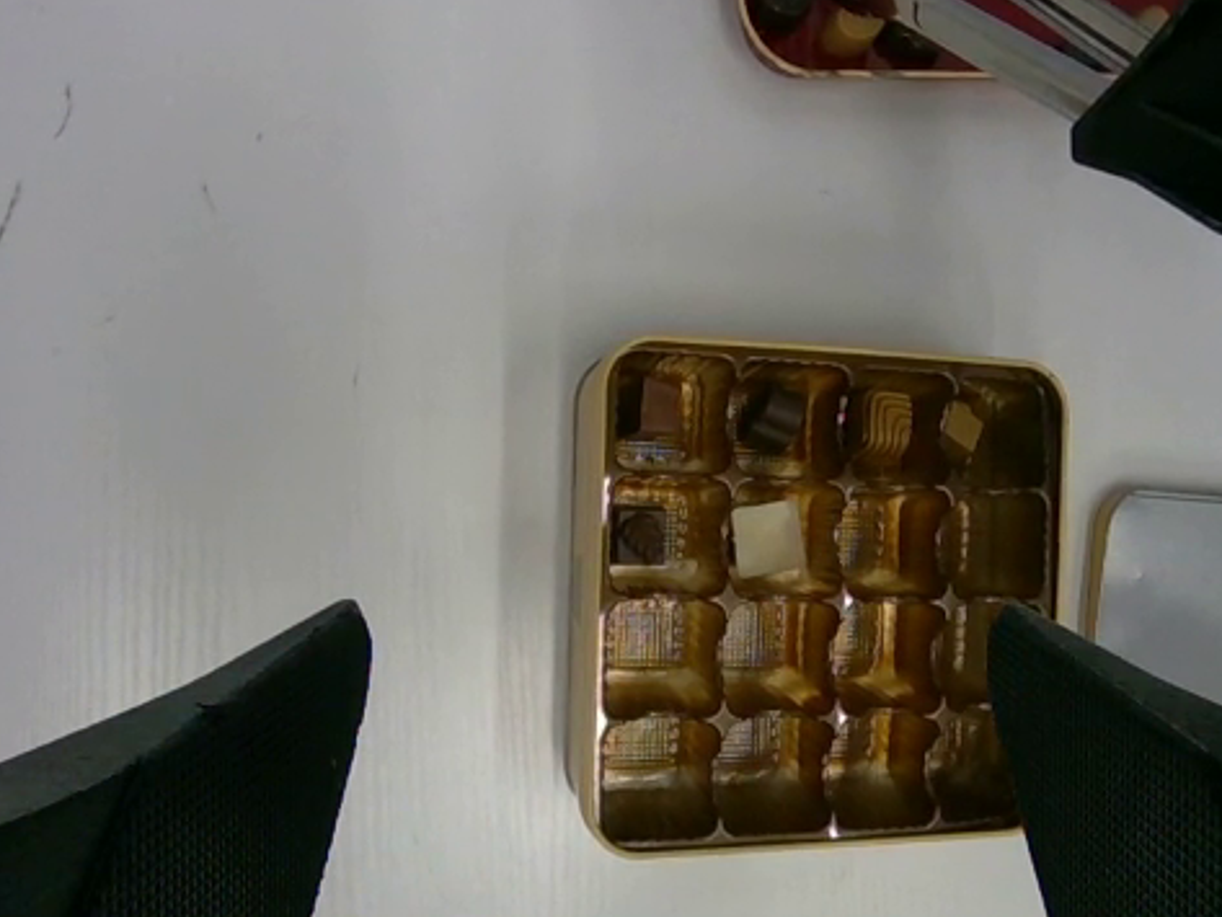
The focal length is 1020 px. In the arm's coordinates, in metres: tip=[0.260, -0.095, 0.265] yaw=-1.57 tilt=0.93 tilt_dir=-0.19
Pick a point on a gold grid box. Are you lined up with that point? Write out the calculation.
Gold grid box: pixel (820, 592)
Spot straight below the gripper: (526, 571)
Offset right in the picture ≈ 0.111 m
Offset up in the picture ≈ -0.008 m
Picture right, in the arm's axes = (cos(yaw), sin(yaw)) = (cos(-1.57), sin(-1.57)) = (0.001, -1.000)
Picture up, in the arm's axes = (-sin(yaw), cos(yaw)) = (1.000, 0.001)
Move = offset right × picture right + offset up × picture up = 0.111 × (0.001, -1.000) + (-0.008) × (1.000, 0.001) = (-0.008, -0.111) m
New position = tip + move = (0.260, -0.095) + (-0.008, -0.111) = (0.252, -0.206) m
Length of the move = √((-0.008)² + (-0.111)²) = 0.111 m
Lined up (within 0.02 m)? 0.111 ≥ 0.02, so no
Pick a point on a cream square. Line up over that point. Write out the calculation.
Cream square: pixel (766, 538)
Spot straight below the gripper: (526, 571)
Offset right in the picture ≈ 0.088 m
Offset up in the picture ≈ 0.013 m
Picture right, in the arm's axes = (cos(yaw), sin(yaw)) = (cos(-1.57), sin(-1.57)) = (0.001, -1.000)
Picture up, in the arm's axes = (-sin(yaw), cos(yaw)) = (1.000, 0.001)
Move = offset right × picture right + offset up × picture up = 0.088 × (0.001, -1.000) + 0.013 × (1.000, 0.001) = (0.013, -0.088) m
New position = tip + move = (0.260, -0.095) + (0.013, -0.088) = (0.273, -0.183) m
Length of the move = √(0.013² + (-0.088)²) = 0.089 m
Lined up already (within 0.02 m)? 0.089 ≥ 0.02, so no
